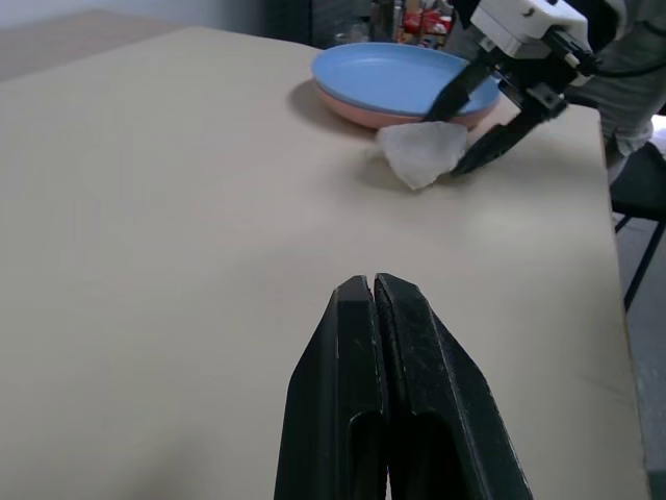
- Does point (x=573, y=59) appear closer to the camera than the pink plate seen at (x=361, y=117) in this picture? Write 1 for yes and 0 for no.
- 1
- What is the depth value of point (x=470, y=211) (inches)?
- 11.3 inches
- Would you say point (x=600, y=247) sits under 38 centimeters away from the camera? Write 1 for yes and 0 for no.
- 1
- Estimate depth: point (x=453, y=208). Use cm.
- 29.0 centimeters
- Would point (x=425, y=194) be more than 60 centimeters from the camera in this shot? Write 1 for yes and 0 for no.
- 0
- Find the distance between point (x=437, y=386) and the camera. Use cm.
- 6.1 centimeters
